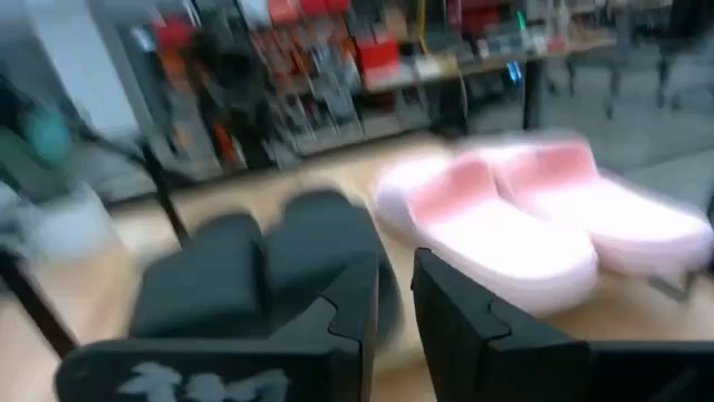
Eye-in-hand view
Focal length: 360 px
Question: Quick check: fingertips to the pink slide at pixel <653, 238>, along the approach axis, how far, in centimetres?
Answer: 11.8

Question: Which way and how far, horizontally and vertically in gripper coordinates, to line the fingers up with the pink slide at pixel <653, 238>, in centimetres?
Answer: right by 18.6 / down by 5.0

